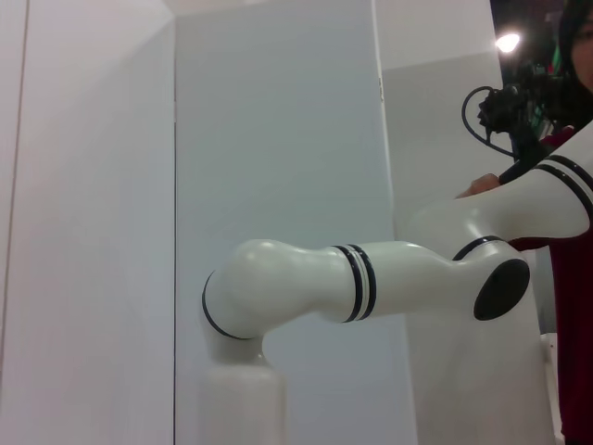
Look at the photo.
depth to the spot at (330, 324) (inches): 36.8
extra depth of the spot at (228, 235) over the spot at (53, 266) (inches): 12.2
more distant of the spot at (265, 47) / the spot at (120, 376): spot at (265, 47)
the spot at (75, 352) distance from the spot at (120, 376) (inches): 4.2
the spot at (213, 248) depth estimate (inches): 39.5
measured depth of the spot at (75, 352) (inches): 28.1
